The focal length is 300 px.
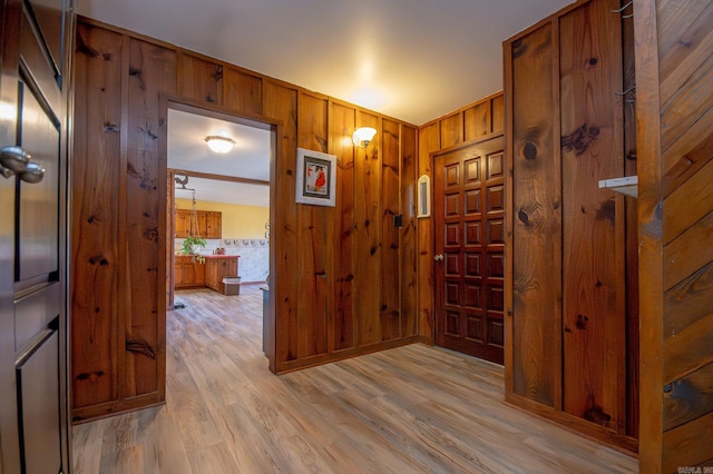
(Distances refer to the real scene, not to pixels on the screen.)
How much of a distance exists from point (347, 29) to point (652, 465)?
2512 mm

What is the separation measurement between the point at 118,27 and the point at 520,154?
2.86m

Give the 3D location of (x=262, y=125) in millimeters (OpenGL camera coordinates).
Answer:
(-818, 973, -2639)

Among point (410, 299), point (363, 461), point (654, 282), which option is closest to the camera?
point (654, 282)

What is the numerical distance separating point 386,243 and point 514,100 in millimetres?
1756

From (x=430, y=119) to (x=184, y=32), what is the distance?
8.09ft

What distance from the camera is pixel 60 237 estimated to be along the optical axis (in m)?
0.98

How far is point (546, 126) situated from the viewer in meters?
2.01

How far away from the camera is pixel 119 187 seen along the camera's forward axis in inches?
79.8

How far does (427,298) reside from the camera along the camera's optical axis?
11.5 ft

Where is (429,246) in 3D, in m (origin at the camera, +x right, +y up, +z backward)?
(0.84, -0.11, -3.49)

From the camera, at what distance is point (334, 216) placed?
2.97 m

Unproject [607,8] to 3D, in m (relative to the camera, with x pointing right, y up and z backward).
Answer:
(1.45, 1.32, -1.75)

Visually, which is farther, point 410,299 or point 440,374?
point 410,299

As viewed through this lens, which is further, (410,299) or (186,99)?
(410,299)

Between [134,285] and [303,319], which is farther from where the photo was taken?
[303,319]

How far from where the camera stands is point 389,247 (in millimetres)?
3365

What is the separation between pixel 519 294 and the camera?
212 centimetres

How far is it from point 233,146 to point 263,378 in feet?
10.3

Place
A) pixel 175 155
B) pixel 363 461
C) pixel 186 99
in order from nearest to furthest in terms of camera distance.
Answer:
pixel 363 461
pixel 186 99
pixel 175 155

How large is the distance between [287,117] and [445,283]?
2337 millimetres

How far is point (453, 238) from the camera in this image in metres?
3.28

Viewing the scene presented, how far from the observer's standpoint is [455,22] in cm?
198
